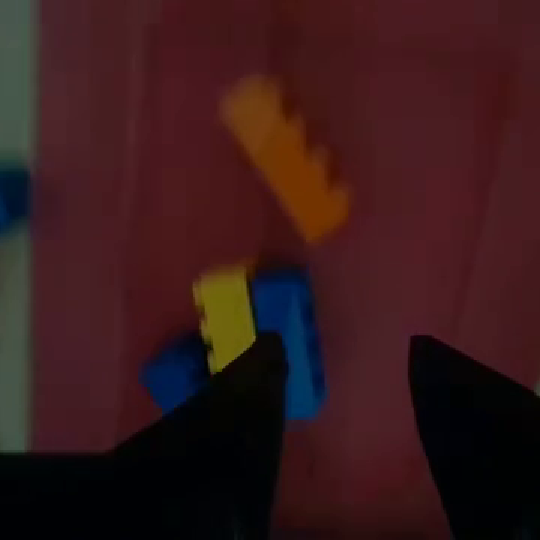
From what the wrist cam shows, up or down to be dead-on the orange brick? Up.
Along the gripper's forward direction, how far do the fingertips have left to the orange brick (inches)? About 4 inches.
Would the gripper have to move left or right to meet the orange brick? Left.
